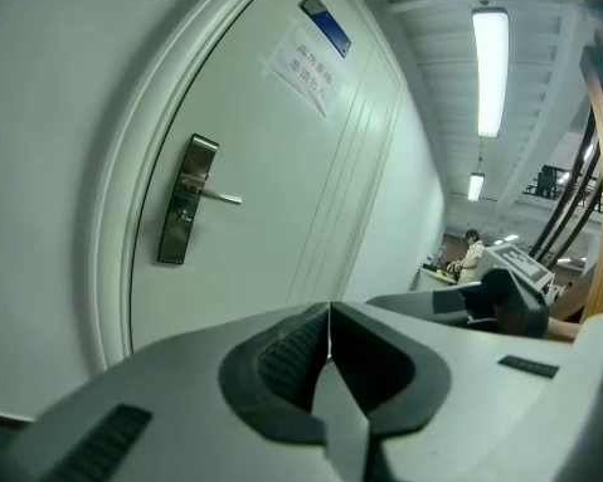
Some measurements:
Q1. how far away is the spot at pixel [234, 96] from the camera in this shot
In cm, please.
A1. Approx. 40.7cm.

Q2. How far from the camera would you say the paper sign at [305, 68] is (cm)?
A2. Approx. 48.4cm.

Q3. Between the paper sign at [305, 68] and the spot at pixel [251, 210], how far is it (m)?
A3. Approx. 0.513m.

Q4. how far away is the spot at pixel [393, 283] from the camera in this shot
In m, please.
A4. Approx. 1.855m.

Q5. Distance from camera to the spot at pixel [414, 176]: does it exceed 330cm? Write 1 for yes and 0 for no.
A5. 0

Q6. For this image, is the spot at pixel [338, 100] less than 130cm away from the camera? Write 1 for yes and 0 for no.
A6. 1

